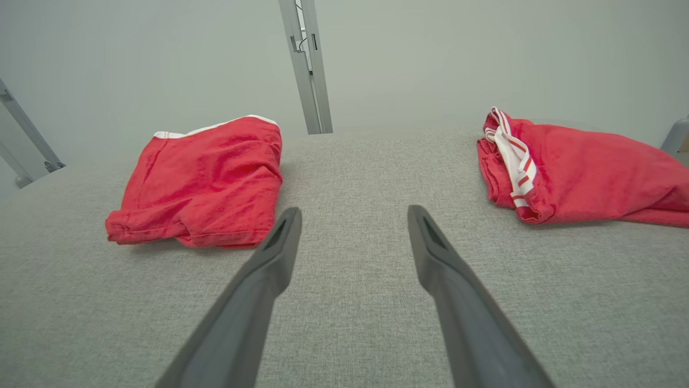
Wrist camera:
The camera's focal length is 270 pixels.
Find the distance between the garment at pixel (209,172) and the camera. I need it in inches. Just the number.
10.9
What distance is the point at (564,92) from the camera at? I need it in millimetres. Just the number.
654
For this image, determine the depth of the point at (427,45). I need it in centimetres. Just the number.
63.0
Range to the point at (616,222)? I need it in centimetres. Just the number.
22.5
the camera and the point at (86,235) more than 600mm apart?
no
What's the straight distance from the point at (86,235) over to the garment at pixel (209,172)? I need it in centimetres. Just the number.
17.2
